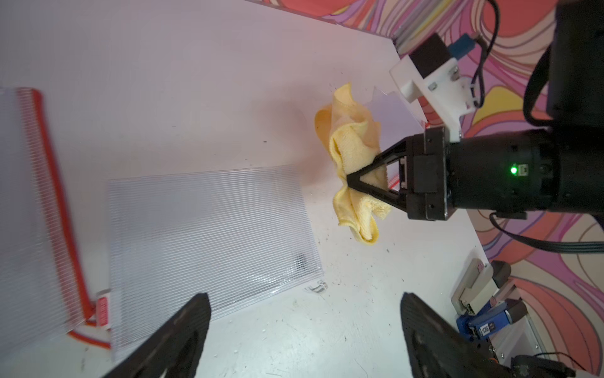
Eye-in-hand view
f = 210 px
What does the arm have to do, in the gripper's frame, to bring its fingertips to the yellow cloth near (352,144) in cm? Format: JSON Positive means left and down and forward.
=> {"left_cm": -5.1, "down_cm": -2.8, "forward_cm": 14.4}
